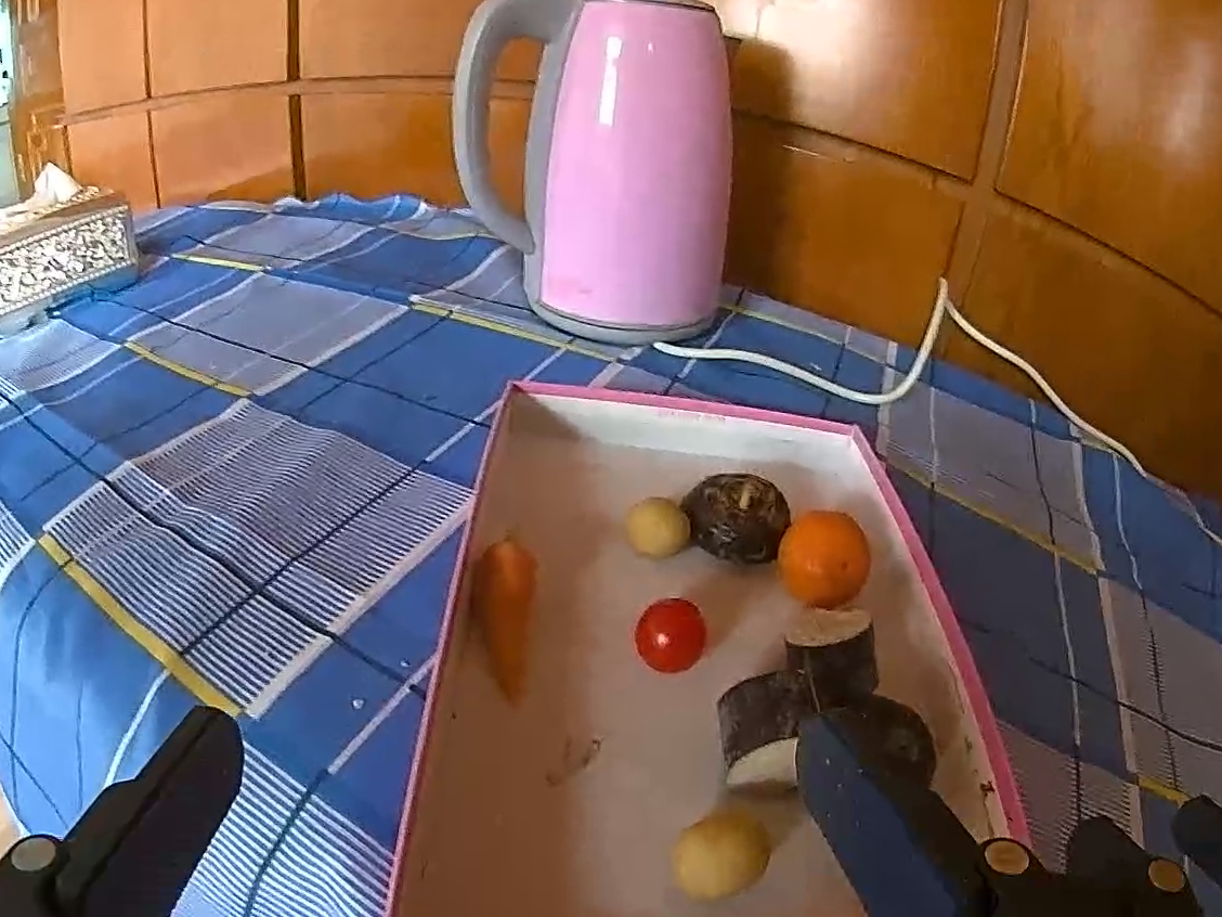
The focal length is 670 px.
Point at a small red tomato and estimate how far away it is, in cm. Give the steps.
Position in the image: (671, 632)
Edges: (664, 600), (676, 671)
Apparent size = sqrt((676 - 664)^2 + (671 - 600)^2) = 72 px
True size: about 2.5 cm
Distance from the camera = focal length * true size / apparent size = 670 * 2.5 / 72 = 23.3 cm
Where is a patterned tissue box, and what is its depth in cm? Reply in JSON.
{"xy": [33, 260], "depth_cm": 45.6}
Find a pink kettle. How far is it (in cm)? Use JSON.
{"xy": [628, 157], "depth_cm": 36.6}
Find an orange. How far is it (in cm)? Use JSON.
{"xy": [821, 559], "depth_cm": 23.8}
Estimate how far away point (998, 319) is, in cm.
44.4
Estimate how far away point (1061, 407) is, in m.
0.401
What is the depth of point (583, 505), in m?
0.301
